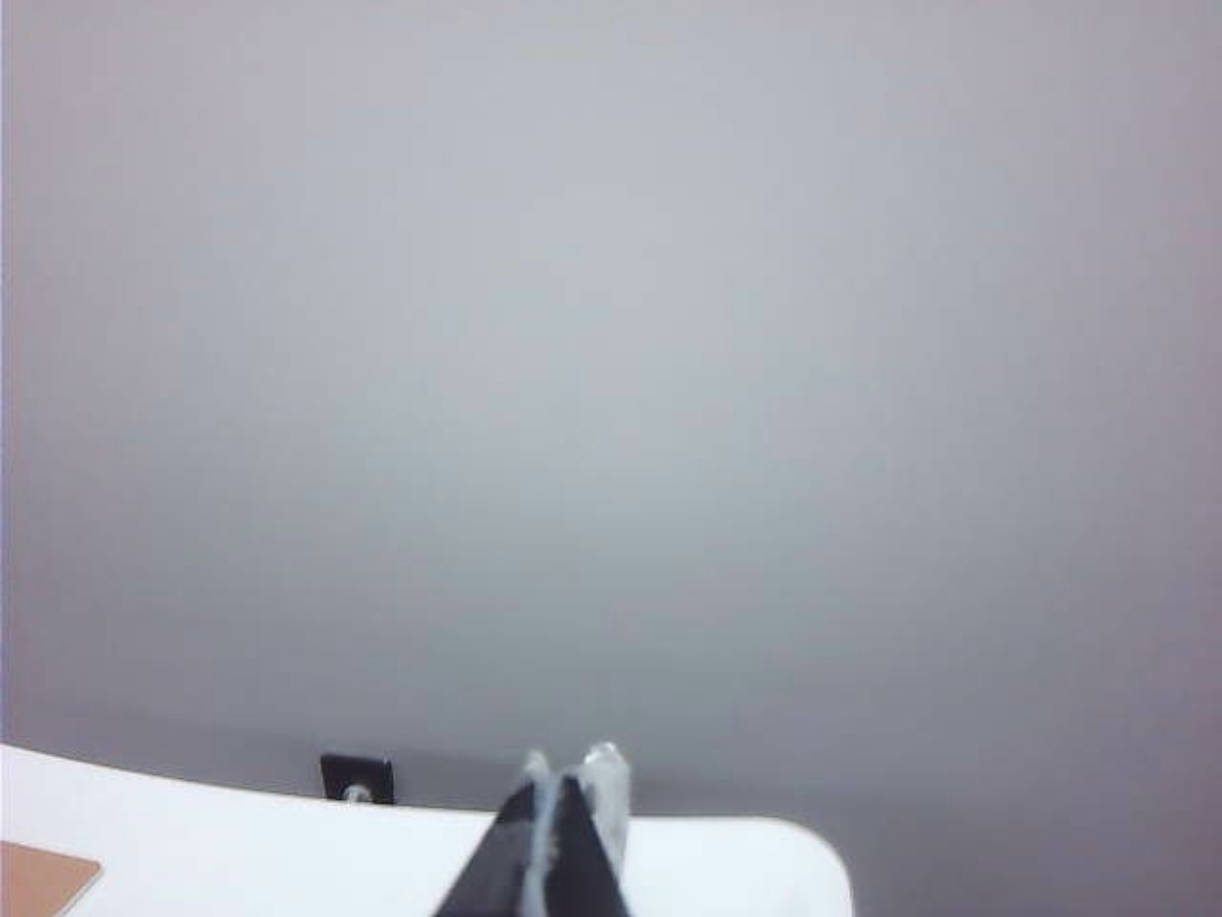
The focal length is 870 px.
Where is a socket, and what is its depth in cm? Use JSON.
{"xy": [358, 776], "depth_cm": 103.9}
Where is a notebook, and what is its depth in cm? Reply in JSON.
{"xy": [42, 877], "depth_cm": 52.4}
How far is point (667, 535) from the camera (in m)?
0.87
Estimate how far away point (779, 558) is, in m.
0.86
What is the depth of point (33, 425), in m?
0.96
